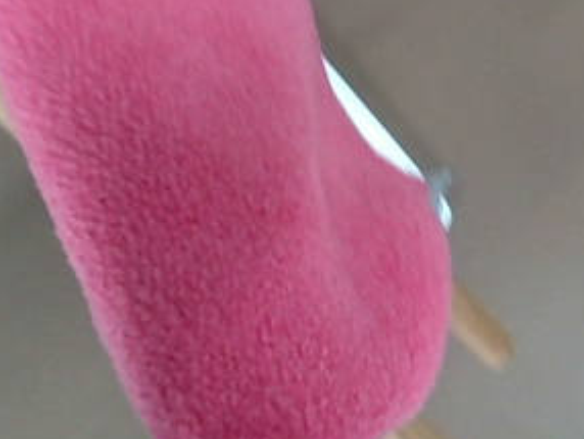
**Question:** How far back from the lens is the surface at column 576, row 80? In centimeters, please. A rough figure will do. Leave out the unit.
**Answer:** 37

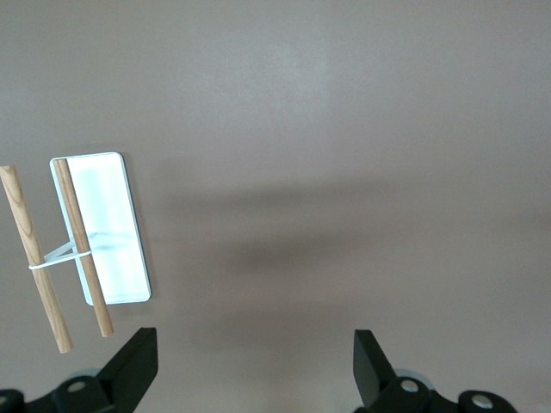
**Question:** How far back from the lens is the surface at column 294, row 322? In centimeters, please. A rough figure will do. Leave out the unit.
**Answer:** 54

